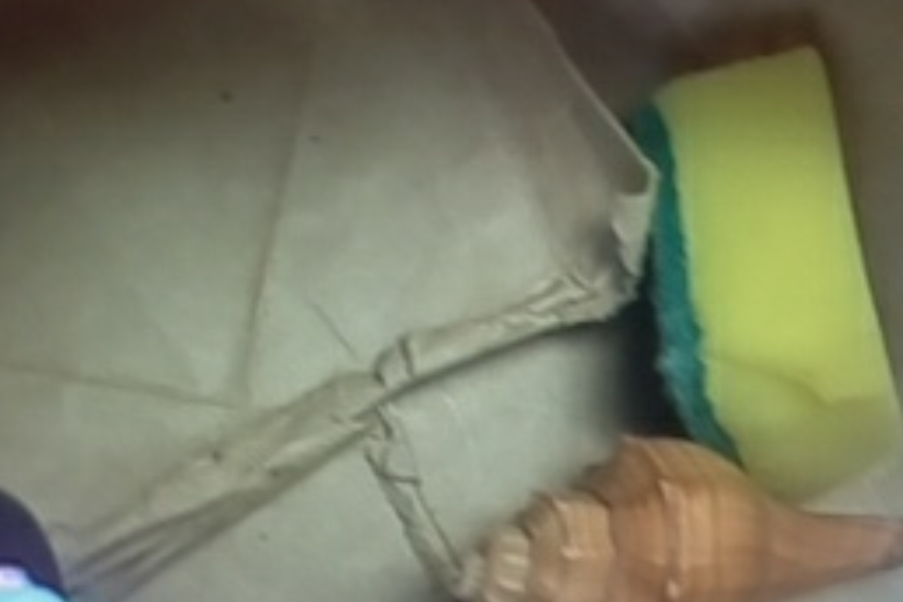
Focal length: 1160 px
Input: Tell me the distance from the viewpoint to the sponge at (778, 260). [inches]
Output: It's about 6 inches away.
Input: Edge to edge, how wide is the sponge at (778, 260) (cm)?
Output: 3 centimetres
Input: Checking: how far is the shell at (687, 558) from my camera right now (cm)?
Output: Somewhere near 14 centimetres.
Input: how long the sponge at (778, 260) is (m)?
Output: 0.06 metres.
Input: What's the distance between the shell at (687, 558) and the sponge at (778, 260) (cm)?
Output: Somewhere around 4 centimetres.
